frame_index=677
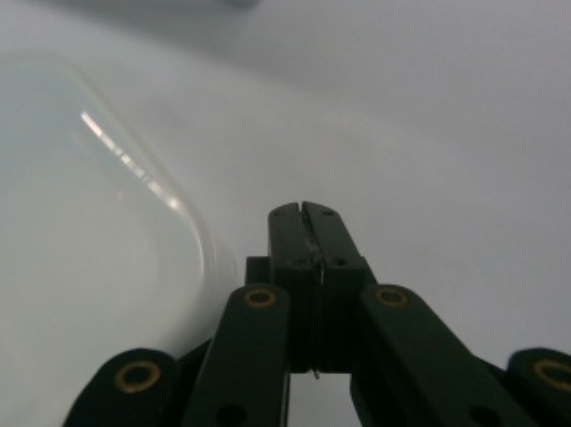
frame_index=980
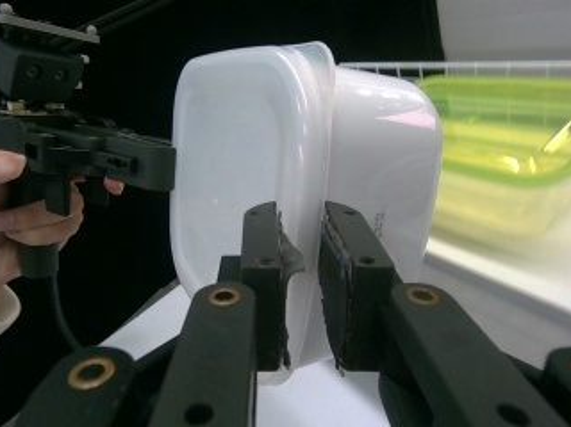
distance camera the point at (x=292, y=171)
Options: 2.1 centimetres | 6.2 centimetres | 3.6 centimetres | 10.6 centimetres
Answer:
10.6 centimetres
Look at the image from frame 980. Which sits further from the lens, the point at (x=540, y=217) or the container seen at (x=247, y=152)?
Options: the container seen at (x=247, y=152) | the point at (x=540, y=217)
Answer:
the point at (x=540, y=217)
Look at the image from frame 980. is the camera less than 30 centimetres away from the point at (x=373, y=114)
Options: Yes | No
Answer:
Yes
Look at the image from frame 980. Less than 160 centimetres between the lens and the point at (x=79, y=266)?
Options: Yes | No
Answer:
Yes
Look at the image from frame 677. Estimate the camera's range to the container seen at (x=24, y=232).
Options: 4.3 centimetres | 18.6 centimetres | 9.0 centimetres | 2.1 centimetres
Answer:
18.6 centimetres
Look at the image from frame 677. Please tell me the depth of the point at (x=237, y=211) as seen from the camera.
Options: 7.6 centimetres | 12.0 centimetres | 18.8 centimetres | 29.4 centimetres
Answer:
18.8 centimetres
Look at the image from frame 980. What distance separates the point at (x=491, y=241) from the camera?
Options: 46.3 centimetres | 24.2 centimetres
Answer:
24.2 centimetres
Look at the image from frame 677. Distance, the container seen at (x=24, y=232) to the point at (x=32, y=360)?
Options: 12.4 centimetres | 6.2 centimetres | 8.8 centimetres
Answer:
6.2 centimetres
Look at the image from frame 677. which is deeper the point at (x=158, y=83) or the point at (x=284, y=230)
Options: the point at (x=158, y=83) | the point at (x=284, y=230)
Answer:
the point at (x=158, y=83)
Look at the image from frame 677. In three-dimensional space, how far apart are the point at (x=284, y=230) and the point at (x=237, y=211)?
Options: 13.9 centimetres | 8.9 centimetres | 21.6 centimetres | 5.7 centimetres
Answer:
8.9 centimetres
